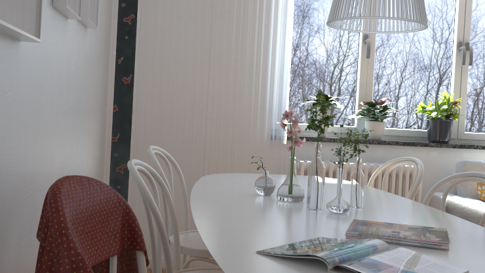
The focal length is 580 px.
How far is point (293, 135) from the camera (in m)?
2.136
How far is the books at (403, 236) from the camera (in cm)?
163.5
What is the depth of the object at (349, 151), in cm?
212.5
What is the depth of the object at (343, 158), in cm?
197.7
